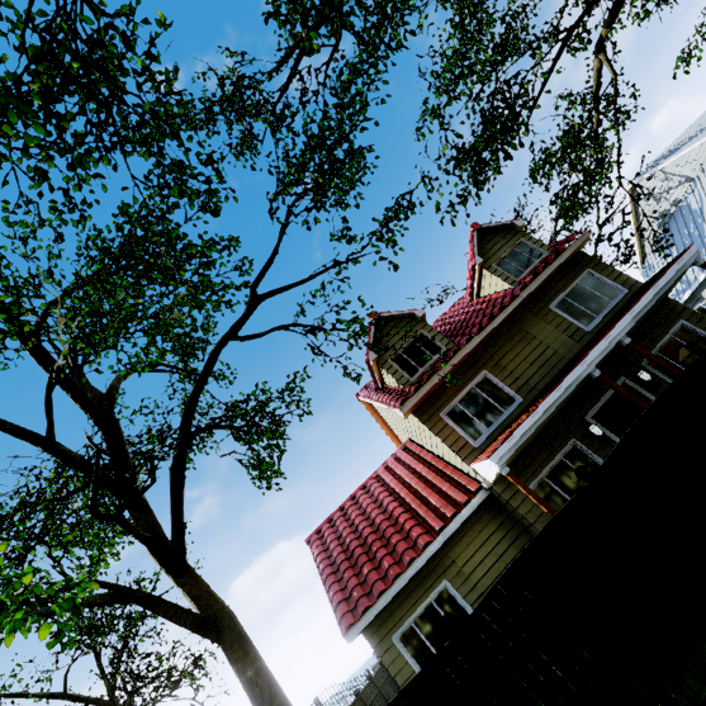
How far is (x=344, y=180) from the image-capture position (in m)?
10.4

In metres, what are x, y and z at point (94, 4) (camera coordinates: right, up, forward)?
(-4.02, 5.43, 6.56)

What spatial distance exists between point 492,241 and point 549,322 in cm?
377

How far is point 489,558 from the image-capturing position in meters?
10.6

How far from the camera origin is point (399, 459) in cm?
1496

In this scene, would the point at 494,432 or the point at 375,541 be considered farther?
the point at 375,541

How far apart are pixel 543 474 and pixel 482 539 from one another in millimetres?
2409

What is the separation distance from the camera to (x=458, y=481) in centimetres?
1171

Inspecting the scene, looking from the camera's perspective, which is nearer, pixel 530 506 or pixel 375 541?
pixel 530 506

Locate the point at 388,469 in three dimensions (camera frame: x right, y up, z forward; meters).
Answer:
(1.34, -4.34, 14.91)

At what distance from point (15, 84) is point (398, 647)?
1391 cm

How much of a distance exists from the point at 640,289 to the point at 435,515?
350 inches

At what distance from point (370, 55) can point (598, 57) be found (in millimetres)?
6880

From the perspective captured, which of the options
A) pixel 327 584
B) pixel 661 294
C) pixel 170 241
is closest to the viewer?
pixel 170 241

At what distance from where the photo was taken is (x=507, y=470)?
29.3 feet

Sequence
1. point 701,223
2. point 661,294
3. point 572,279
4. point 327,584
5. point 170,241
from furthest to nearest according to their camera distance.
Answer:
1. point 701,223
2. point 572,279
3. point 327,584
4. point 661,294
5. point 170,241

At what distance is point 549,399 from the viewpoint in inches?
367

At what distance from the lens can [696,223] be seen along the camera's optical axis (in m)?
21.1

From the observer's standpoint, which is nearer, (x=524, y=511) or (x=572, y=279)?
(x=524, y=511)

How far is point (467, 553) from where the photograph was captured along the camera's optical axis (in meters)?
10.7

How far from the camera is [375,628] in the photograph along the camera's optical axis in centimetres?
1036

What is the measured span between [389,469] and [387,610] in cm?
502

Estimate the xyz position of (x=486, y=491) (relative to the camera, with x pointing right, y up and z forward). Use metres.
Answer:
(3.66, -3.79, 10.92)
